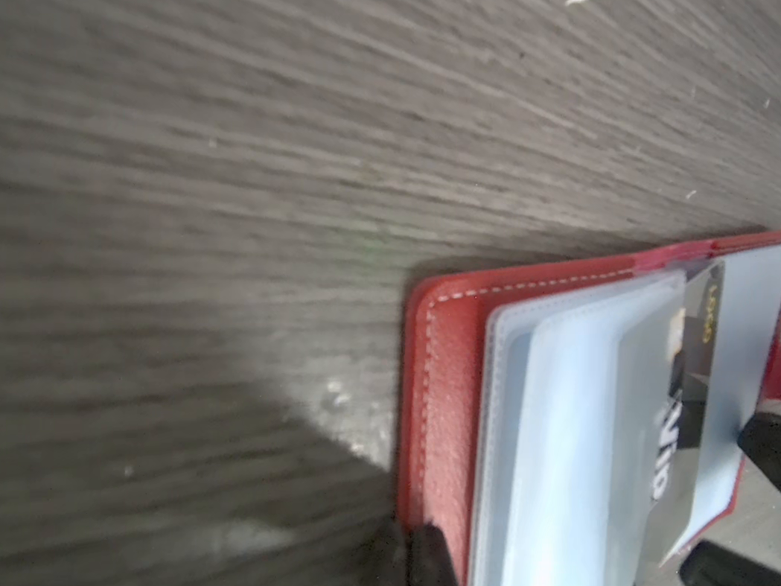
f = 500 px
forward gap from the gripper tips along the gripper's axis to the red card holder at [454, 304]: 1 cm
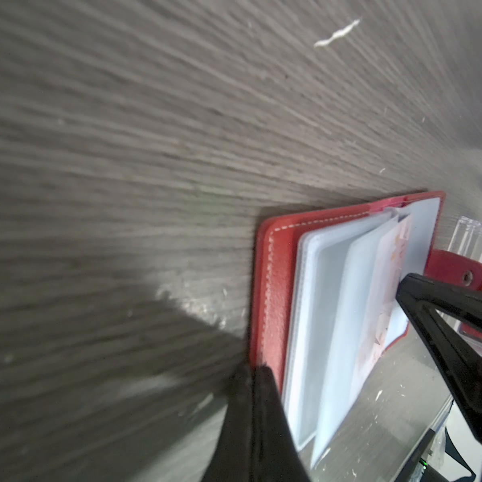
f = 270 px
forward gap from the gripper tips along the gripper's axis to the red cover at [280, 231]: 1 cm
